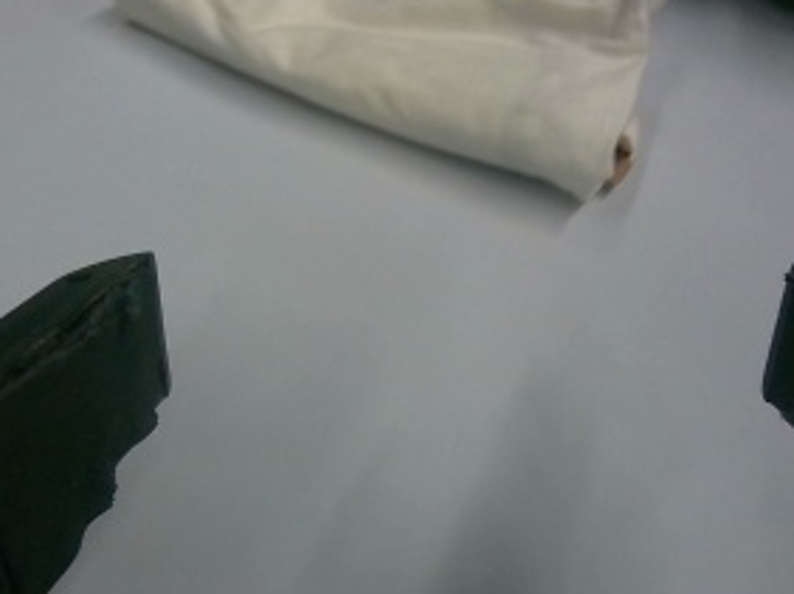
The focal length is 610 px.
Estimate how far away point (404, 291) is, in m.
0.18
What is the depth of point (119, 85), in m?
0.23
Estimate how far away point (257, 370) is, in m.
0.16
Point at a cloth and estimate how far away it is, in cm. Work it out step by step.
Pixel: (353, 9)
Opposite edges: (119, 9), (641, 76)
Size in the image = sqrt((641 - 119)**2 + (76 - 9)**2) = 526 px
True size ~ 21.3 cm
Depth = focal length * true size / size in the image = 610 * 21.3 / 526 = 24.7 cm
